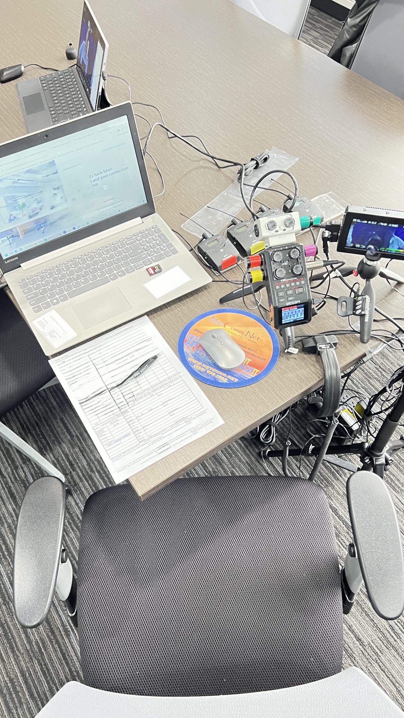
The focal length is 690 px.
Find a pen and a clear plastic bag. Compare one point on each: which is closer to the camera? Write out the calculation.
Pen: at (126, 379), depth ≈ 125.3 cm
Clear plastic bag: at (234, 196), depth ≈ 151.9 cm
Compare the depths: 125.3 < 151.9
Closer: pen
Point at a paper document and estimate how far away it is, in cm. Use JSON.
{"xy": [134, 397], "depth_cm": 123.3}
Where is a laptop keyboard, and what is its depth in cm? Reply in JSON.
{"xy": [96, 268], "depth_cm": 138.2}
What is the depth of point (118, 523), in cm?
127.3
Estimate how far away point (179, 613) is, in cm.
119.3
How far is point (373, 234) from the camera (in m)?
1.233
